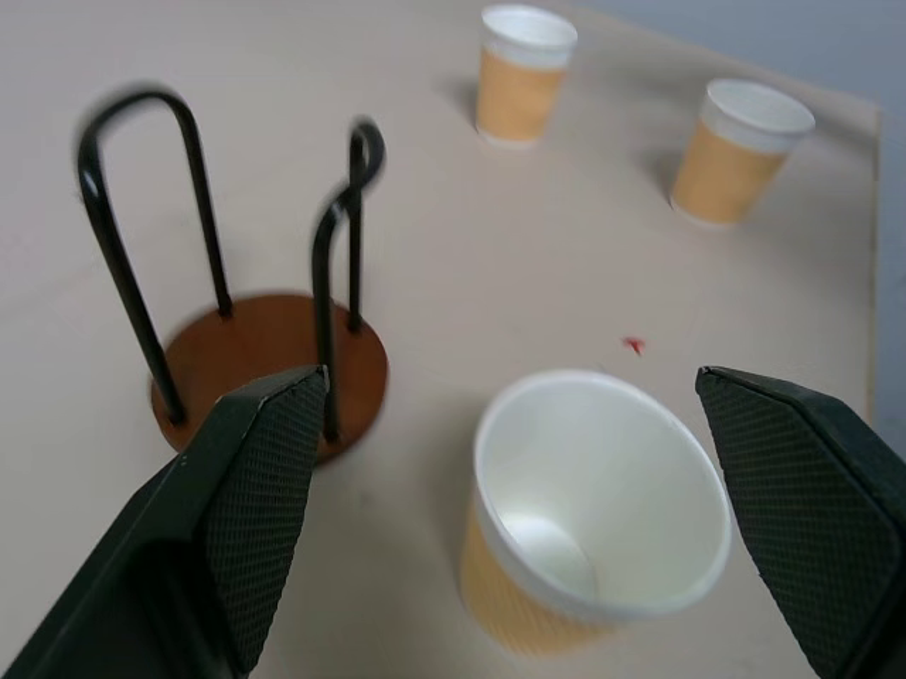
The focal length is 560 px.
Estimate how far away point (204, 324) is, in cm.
27.1
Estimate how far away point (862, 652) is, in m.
0.06
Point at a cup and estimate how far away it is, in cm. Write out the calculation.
Position in the image: (530, 43)
Endpoints: (480, 73), (561, 79)
Apparent span = sqrt((561 - 480)**2 + (79 - 73)**2) = 81 px
Physical span ~ 5.9 cm
Depth = focal length * physical span / apparent span = 560 * 5.9 / 81 = 40.8 cm
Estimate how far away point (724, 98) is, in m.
0.37
